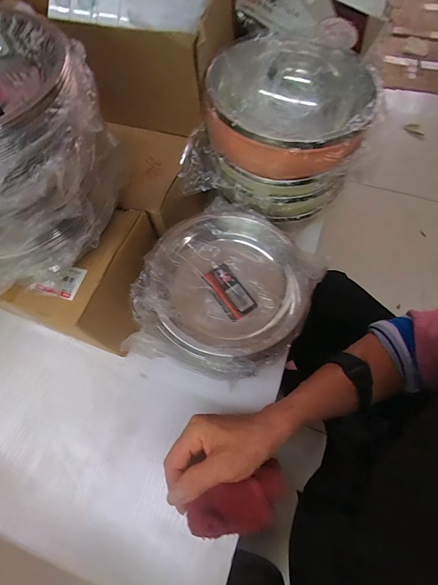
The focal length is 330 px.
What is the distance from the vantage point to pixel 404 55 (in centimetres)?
123.5

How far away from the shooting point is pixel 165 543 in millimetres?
343

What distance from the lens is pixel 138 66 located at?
1.008 feet

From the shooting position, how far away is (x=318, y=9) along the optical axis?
1.035 feet

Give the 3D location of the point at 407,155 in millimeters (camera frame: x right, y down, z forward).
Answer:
(673, -489, 1168)

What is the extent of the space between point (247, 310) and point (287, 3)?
0.999 feet

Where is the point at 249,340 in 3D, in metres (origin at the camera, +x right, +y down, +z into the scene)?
(0.028, 0.044, 0.296)

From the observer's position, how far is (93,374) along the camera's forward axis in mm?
403

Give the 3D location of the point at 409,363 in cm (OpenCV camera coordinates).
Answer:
(20.6, 7.7, 35.5)

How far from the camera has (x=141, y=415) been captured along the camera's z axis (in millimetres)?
391

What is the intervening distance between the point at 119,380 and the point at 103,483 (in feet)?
0.367

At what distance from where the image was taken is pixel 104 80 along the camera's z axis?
327 millimetres

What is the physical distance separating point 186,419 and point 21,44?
375mm

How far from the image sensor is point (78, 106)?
0.729ft

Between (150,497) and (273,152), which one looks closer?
(273,152)

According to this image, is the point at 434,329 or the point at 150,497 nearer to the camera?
the point at 434,329

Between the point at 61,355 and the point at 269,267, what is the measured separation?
11.27 inches

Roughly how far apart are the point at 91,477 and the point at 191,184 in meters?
0.346

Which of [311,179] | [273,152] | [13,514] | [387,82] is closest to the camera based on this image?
[273,152]

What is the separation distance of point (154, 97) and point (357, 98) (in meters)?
0.205

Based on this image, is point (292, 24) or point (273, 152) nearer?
point (273, 152)

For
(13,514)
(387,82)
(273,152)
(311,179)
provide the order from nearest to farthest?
(273,152) < (311,179) < (13,514) < (387,82)

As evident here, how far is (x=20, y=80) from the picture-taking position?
234 millimetres
